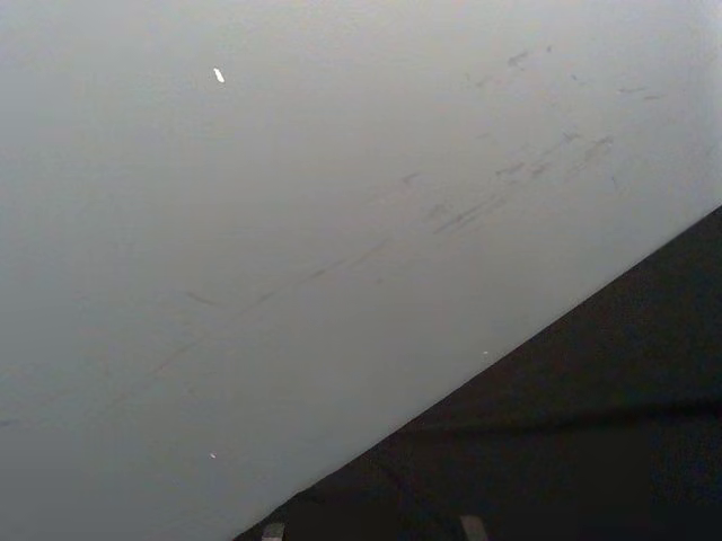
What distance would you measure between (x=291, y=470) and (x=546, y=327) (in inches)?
11.18

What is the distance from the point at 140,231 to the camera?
0.34 m

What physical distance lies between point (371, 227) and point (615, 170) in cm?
30.1

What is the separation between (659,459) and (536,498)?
0.08 metres

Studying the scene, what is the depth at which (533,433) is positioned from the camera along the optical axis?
333mm

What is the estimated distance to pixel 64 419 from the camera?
32.8 cm

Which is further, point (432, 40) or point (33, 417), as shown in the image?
point (432, 40)

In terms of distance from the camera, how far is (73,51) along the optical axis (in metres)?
0.32

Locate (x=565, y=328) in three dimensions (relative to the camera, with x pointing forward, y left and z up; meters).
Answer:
(0.438, -0.201, -0.064)

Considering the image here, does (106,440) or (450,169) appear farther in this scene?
(450,169)

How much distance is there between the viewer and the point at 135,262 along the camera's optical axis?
33.9cm

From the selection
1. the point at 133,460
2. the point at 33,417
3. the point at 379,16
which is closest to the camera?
the point at 33,417

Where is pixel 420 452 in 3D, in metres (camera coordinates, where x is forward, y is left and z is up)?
(0.362, -0.047, -0.154)

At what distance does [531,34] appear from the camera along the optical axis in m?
0.45

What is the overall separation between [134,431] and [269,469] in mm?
114

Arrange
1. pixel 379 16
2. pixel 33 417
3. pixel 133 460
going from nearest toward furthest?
pixel 33 417
pixel 133 460
pixel 379 16

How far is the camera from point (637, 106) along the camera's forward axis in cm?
50.5

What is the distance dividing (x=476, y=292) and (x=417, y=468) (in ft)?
0.58

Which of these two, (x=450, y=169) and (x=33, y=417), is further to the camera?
(x=450, y=169)

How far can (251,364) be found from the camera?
1.222 feet

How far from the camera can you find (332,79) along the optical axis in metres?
0.38

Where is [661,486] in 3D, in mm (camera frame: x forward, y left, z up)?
(255, -173, -129)

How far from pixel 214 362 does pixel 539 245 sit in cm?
33.9
